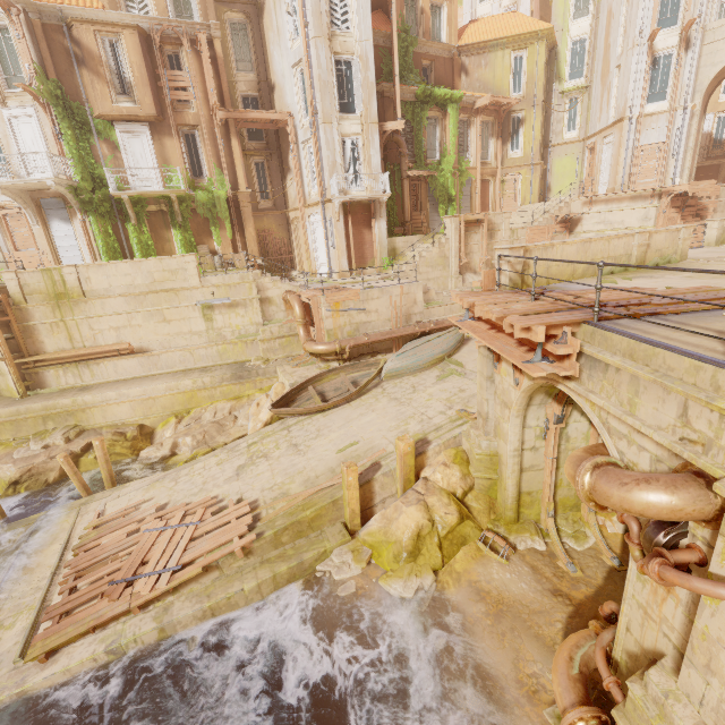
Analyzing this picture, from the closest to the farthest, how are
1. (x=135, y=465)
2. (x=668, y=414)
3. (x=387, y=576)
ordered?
(x=668, y=414)
(x=387, y=576)
(x=135, y=465)

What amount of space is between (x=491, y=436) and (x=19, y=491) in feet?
59.7

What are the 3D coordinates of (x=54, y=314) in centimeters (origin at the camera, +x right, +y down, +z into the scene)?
(-1441, -226, 1698)

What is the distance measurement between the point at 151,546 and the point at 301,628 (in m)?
4.87

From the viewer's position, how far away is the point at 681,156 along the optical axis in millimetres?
23141

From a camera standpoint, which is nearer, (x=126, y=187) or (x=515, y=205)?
(x=126, y=187)

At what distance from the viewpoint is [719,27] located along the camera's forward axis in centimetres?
2134

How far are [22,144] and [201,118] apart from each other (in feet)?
29.6

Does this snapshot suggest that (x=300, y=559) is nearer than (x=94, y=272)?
Yes

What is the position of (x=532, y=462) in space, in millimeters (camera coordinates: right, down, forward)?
(4523, 2660, 9617)

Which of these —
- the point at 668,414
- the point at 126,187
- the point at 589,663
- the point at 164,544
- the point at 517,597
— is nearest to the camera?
the point at 668,414

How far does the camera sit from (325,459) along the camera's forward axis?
12305 mm

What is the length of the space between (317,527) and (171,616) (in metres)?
3.95

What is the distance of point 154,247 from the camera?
71.3 feet

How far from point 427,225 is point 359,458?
2065 cm

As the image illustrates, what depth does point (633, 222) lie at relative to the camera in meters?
23.8

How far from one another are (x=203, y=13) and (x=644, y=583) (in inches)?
1162

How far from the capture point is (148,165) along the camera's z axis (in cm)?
2055

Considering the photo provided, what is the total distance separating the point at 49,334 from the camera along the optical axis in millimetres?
17172

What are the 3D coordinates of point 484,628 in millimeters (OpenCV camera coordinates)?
(2672, 5828, 7953)

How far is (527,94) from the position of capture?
2712 cm

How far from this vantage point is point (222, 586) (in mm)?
9180

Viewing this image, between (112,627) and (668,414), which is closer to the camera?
(668,414)
